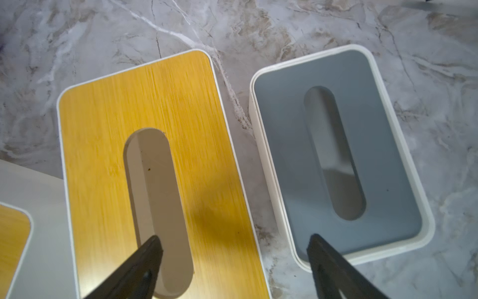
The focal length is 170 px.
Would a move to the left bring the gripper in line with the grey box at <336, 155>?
no

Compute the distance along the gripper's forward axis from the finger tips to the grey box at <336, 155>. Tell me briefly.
About 7.2 cm.

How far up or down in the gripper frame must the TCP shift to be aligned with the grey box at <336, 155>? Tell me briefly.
Move 1.5 cm up.

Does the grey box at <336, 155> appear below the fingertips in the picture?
No.

